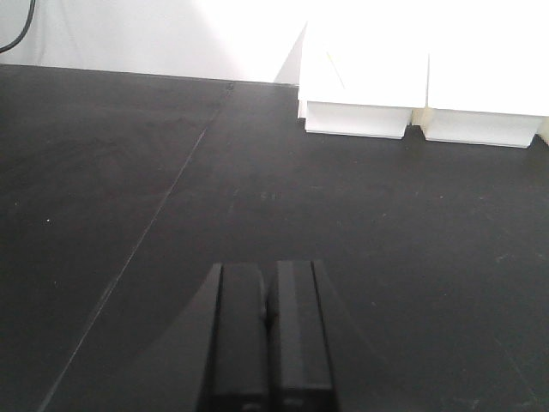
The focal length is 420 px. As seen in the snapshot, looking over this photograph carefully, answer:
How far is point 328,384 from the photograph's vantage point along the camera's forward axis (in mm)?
69

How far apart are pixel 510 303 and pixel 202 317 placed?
30.9 cm

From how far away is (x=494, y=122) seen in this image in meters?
0.53

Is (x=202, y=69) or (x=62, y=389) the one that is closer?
(x=62, y=389)

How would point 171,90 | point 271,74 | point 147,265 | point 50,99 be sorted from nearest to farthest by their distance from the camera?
1. point 147,265
2. point 50,99
3. point 171,90
4. point 271,74

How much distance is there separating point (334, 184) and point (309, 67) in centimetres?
17.0

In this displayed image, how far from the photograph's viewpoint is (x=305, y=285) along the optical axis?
99 millimetres

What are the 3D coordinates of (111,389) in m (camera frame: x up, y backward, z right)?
(-0.032, -0.066, -0.024)

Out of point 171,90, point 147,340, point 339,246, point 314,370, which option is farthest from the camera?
point 171,90

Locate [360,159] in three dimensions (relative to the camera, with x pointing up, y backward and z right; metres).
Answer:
(0.032, -0.508, 0.115)

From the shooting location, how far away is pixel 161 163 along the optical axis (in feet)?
1.60

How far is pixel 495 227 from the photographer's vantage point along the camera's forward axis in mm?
401

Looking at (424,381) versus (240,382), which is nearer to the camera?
(240,382)

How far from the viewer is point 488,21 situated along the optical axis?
0.67 metres

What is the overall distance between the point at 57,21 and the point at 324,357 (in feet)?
2.76

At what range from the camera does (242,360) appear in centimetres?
7.9

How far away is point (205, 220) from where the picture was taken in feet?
1.30

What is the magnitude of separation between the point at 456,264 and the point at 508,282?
0.04 m

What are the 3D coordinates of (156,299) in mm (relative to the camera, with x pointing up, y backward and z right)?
(-83, -311, -80)

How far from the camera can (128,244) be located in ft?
1.19

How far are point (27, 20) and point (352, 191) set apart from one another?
2.169 feet

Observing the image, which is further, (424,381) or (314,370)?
(424,381)

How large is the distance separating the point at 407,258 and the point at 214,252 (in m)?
0.16
